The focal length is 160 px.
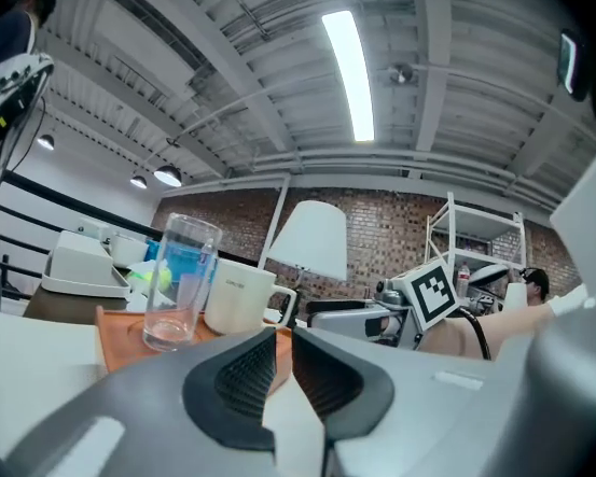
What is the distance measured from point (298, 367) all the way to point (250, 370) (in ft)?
0.116

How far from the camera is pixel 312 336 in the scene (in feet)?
0.294

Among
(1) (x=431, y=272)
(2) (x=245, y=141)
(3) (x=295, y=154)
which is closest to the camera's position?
(1) (x=431, y=272)

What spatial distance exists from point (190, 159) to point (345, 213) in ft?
12.483

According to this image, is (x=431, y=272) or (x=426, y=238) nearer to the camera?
(x=431, y=272)

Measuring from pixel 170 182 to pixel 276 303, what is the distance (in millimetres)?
2775

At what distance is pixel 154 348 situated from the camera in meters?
0.094

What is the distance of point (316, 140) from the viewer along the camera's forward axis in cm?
238.6

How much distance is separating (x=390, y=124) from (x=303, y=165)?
1.354 metres

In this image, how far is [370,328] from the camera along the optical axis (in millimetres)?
155

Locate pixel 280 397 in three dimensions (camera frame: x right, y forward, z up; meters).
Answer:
(-0.019, 0.167, -0.221)

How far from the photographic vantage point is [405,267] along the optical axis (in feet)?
5.977

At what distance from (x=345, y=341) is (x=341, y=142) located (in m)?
2.775

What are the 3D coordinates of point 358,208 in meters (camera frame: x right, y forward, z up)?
(0.861, 2.266, 0.433)

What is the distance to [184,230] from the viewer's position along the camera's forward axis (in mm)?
121

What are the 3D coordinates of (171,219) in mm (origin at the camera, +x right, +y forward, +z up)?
(-112, 121, 19)

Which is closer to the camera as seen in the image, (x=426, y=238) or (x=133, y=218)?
(x=426, y=238)

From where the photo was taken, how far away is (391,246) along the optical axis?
1962 millimetres

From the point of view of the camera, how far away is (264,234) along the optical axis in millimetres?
2664

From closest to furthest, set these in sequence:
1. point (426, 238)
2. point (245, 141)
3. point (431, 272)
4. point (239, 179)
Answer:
point (431, 272) → point (426, 238) → point (245, 141) → point (239, 179)

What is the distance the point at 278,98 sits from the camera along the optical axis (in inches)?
70.07

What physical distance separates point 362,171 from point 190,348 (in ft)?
9.149

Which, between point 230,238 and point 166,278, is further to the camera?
point 230,238
